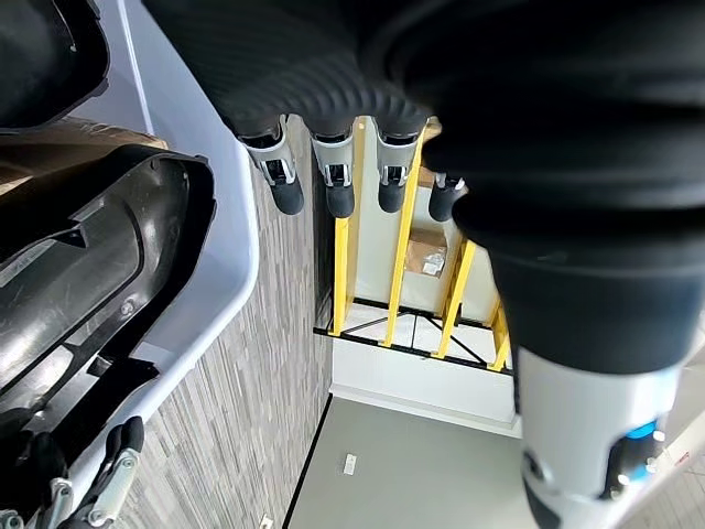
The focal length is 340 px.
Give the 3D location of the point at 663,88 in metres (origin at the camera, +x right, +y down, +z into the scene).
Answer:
(0.036, -0.024, 0.041)

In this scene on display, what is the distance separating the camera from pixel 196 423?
110.8 cm

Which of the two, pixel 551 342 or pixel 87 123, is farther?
pixel 87 123

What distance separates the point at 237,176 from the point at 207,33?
27.0 cm

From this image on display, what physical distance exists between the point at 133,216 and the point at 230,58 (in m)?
0.22

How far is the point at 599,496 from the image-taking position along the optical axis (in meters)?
0.07

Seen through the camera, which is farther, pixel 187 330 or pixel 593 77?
pixel 187 330

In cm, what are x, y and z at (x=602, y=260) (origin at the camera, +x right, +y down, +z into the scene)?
(3.5, -0.4, 5.0)

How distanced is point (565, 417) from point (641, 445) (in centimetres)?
1.3

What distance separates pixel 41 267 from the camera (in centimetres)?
19.6

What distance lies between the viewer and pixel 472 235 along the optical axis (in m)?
0.07

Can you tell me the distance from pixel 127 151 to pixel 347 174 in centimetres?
16.8

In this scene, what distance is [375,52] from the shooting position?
0.200 feet

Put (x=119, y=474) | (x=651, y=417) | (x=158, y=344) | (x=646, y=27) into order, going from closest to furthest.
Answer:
(x=646, y=27) → (x=651, y=417) → (x=119, y=474) → (x=158, y=344)

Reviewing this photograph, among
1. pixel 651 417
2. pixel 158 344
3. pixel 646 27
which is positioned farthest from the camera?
pixel 158 344

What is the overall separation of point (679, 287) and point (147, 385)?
310 millimetres

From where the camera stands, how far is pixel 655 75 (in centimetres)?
4.0

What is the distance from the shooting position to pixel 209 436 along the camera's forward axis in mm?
1207

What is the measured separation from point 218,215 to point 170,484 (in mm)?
1077

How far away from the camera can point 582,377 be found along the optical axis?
0.06 metres

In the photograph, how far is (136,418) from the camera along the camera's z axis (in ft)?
0.68

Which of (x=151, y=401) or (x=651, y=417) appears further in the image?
(x=151, y=401)

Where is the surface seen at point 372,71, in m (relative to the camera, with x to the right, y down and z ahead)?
(0.002, -0.042, 0.067)
